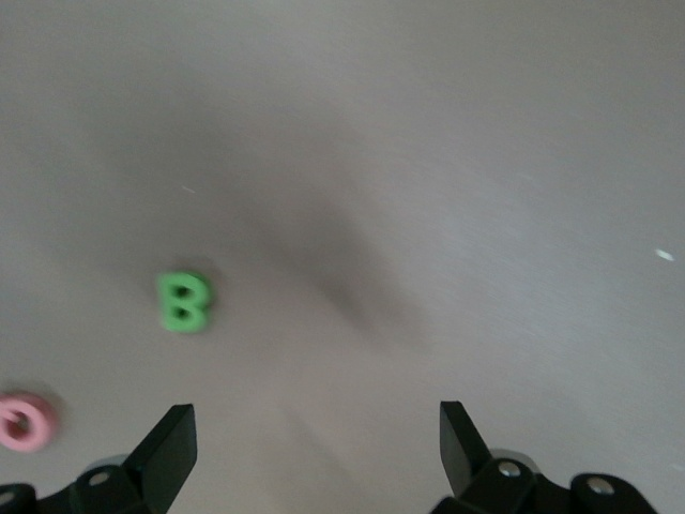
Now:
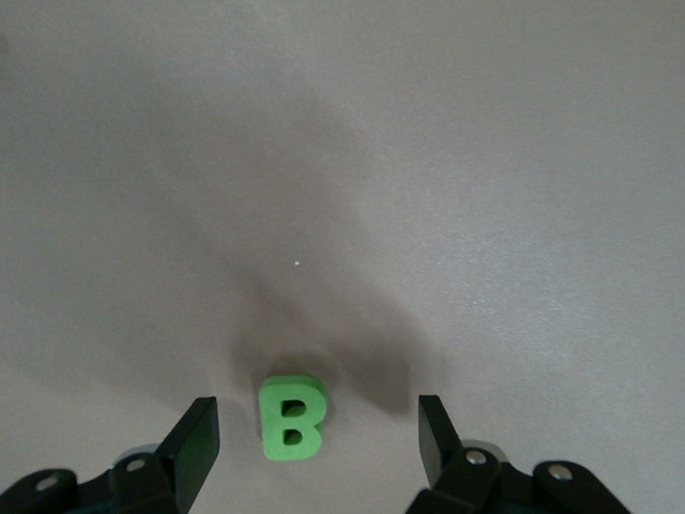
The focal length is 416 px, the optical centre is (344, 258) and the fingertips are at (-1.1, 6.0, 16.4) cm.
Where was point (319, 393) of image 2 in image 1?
[203, 284]
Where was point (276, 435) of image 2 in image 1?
[171, 311]
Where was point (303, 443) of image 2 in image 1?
[192, 320]
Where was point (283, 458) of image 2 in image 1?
[176, 329]
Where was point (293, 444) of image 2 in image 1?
[184, 320]
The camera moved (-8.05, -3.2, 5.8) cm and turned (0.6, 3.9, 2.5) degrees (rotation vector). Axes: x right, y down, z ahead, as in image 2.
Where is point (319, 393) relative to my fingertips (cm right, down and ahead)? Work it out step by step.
Same point in image 1: (203, 284)
Lens distortion: small
Without the rotation = (203, 284) rotated by (-0.6, -3.9, -2.5) degrees = (172, 296)
Parallax in x = 172 − 319 = -147 px
Pixels from centre = 172 − 344 = -172 px
Depth = (focal length × move right − pixels from centre × move ahead) / parallax = (416 × (-8.05) − (-172) × 5.8) / (-147) = (-3348.8 − (-997.6)) / (-147) = -2351.2 / (-147) = 16.0 cm
Right of the camera = (x − centre x) × depth / focal length = (319 − 344) × 16.0 / 416 = -1.0 cm
Down from the camera = (y − centre y) × depth / focal length = (393 − 258) × 16.0 / 416 = 5.2 cm
From the fingertips = (right, down, depth) − fingertips = (-1.0, 5.2, 16.0) − (-1.1, 6.0, 16.4) = (0.1, -0.8, -0.4) cm
Between the fingers? yes
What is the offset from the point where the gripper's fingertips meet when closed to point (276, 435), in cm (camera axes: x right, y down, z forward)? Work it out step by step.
Same point in image 1: (171, 311)
Lens distortion: small
Without the rotation = (171, 311) rotated by (-0.6, -3.9, -2.5) degrees = (139, 326)
Parallax in x = 139 − 276 = -137 px
Pixels from centre = 139 − 344 = -205 px
Depth = (focal length × move right − pixels from centre × move ahead) / parallax = (416 × (-8.05) − (-205) × 5.8) / (-137) = (-3348.8 − (-1189)) / (-137) = -2159.8 / (-137) = 15.8 cm
Right of the camera = (x − centre x) × depth / focal length = (276 − 344) × 15.8 / 416 = -2.6 cm
Down from the camera = (y − centre y) × depth / focal length = (435 − 258) × 15.8 / 416 = 6.7 cm
From the fingertips = (right, down, depth) − fingertips = (-2.6, 6.7, 15.8) − (-1.1, 6.0, 16.4) = (-1.5, 0.7, -0.6) cm
Between the fingers? yes
